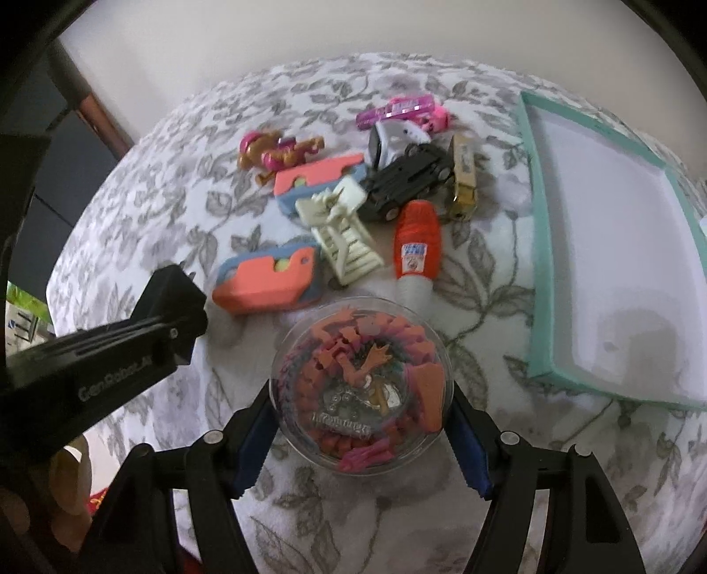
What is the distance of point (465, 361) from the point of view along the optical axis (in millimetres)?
135

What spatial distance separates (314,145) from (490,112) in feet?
0.632

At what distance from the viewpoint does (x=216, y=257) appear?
19.4 centimetres

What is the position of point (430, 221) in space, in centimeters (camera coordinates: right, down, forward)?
(4.1, -5.2, 14.8)

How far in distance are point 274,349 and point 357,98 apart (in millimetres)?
298

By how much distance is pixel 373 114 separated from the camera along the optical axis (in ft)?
0.677

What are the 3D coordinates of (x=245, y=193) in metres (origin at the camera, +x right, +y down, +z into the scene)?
(-0.102, -0.107, 0.216)

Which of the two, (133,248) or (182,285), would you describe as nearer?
(182,285)

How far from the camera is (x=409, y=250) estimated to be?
14.3 centimetres

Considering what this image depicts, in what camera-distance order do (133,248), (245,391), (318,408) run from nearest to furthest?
(318,408) < (245,391) < (133,248)

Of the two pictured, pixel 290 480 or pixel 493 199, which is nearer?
pixel 290 480

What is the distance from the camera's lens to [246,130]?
272 millimetres

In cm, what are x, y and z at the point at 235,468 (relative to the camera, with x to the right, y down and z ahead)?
(-3.5, 4.5, 6.2)

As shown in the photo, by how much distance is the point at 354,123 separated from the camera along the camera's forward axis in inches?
9.04

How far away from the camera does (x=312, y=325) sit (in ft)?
0.369

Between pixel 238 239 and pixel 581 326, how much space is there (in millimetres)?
249

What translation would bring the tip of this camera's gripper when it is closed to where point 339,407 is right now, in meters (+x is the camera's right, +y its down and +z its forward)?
(-0.008, -0.001, -0.032)

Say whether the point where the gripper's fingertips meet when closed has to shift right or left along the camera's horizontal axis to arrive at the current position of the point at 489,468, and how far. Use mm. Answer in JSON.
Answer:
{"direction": "right", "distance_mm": 36}

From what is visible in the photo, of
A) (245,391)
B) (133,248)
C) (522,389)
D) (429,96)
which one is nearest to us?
(522,389)

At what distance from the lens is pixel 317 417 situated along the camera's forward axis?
0.096 metres

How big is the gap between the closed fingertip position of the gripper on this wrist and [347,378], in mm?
32

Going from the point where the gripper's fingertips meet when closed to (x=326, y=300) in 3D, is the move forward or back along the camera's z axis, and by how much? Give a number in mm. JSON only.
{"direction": "forward", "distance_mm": 33}

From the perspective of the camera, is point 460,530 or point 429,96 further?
point 429,96

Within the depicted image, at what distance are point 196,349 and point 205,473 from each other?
0.445 ft

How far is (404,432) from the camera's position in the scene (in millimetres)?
91

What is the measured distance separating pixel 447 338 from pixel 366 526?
11.2 centimetres

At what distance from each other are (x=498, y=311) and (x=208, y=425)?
0.626 ft
